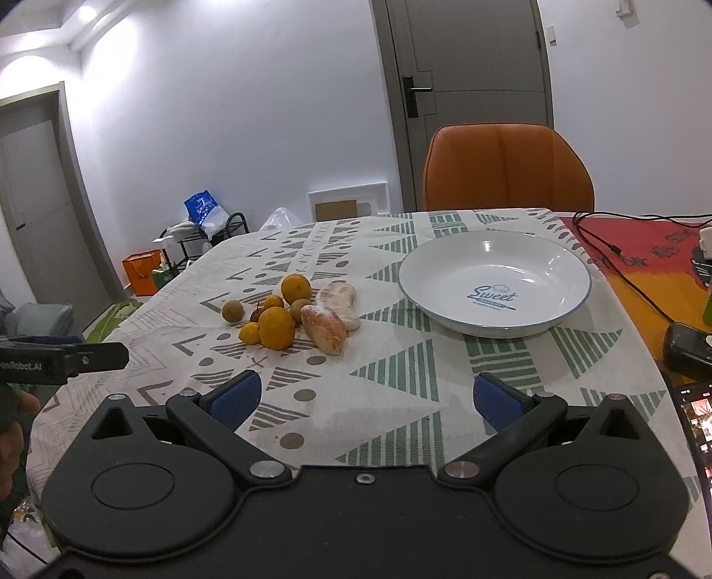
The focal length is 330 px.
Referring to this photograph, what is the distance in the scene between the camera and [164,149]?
5.976 ft

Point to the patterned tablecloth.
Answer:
[401, 356]

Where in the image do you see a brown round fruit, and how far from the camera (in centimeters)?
(232,311), 38.5 centimeters

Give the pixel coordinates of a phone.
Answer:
(699, 428)

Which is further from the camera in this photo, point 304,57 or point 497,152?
point 304,57

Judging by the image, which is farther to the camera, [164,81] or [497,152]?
[164,81]

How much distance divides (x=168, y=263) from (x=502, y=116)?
91.45 inches

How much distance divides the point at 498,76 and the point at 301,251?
5.143ft

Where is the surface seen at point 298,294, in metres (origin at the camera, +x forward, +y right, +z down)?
(0.383, -0.079, 0.001)

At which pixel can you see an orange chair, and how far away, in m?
[507, 167], 0.797 m

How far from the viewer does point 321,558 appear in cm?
3.6

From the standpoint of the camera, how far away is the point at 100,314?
2170 millimetres

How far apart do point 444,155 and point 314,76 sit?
1223 mm

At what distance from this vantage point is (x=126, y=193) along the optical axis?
6.647ft

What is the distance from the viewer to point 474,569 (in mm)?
32

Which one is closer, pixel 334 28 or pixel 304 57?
pixel 334 28

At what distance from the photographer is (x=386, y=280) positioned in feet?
1.359

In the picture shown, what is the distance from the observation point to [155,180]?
6.394 ft

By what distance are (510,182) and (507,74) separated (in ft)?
3.489

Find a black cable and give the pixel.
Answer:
(615, 250)

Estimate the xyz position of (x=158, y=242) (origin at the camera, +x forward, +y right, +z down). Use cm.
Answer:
(192.9, -141.5, -34.8)

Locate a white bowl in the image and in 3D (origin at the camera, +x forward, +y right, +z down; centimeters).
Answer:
(552, 263), at (34.6, 21.9, -3.6)

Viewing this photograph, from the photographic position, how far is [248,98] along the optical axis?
161.5cm
